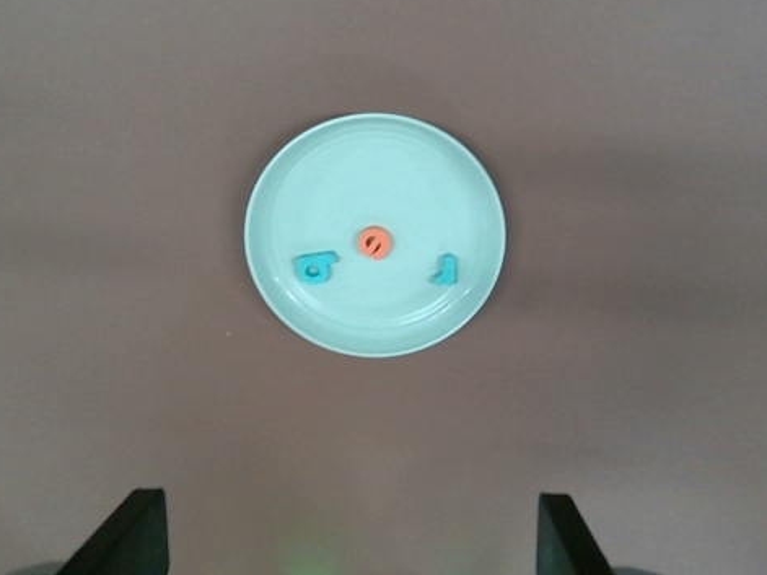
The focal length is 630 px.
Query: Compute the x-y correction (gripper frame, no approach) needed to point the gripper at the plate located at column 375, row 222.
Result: 0.5 cm to the left, then 6.4 cm up
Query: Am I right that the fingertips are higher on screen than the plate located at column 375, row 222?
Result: no
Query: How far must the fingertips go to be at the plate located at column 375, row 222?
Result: 34.8 cm
